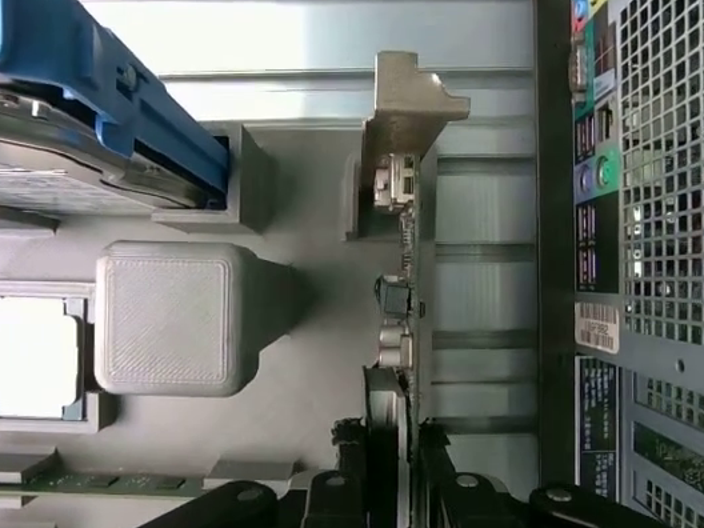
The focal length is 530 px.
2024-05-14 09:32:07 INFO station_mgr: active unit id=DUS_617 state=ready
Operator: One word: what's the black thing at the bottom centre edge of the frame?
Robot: gripper
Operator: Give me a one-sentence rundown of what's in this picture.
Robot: Looking down on a workspace, a black gripper holds an expansion card with a metal bracket edge-on, with a grey fixture holding computer parts on the left and the rear panel of a PC case on the right.
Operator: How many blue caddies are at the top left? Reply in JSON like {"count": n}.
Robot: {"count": 1}
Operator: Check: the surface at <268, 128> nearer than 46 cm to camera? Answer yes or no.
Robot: yes
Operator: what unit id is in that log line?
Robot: DUS_617
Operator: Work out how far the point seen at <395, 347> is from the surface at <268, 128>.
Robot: 13.6 cm
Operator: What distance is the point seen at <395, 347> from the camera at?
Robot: 15.1 cm
